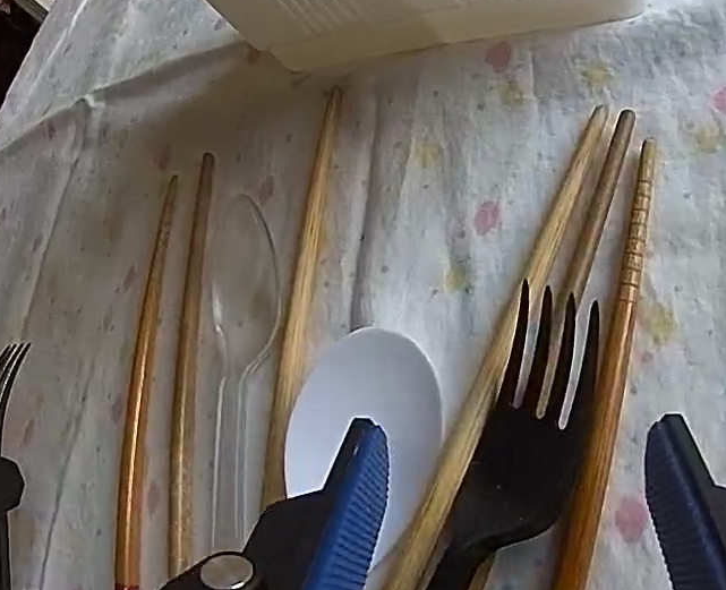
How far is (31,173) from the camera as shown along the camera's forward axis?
34.1 centimetres

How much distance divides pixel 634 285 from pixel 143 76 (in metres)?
0.247

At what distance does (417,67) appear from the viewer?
0.675ft

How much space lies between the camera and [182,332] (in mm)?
220

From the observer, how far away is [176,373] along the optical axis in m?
0.215

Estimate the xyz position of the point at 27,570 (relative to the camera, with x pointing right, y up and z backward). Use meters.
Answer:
(-0.134, -0.104, -0.233)

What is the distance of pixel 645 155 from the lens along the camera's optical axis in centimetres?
15.7

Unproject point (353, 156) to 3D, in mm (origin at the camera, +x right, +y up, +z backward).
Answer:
(-3, 42, -209)

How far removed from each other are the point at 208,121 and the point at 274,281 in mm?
87

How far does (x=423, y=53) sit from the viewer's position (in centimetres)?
20.6

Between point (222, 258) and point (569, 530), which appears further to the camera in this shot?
point (222, 258)

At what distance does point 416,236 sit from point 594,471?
0.079 meters

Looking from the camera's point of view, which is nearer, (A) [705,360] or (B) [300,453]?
(A) [705,360]

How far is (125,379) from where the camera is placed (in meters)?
0.234

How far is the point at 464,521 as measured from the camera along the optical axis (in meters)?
0.145

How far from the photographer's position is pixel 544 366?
5.97 inches

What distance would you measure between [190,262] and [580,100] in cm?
13.6

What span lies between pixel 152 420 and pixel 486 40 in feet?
0.519

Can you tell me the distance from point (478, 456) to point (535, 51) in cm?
11.3

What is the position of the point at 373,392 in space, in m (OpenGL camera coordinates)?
(0.002, -0.023, -0.168)

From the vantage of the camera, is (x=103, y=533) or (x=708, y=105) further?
(x=103, y=533)

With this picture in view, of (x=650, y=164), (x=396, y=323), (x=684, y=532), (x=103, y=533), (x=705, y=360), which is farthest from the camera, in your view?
(x=103, y=533)

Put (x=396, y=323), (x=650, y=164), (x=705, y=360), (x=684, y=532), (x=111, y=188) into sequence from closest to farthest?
1. (x=684, y=532)
2. (x=705, y=360)
3. (x=650, y=164)
4. (x=396, y=323)
5. (x=111, y=188)
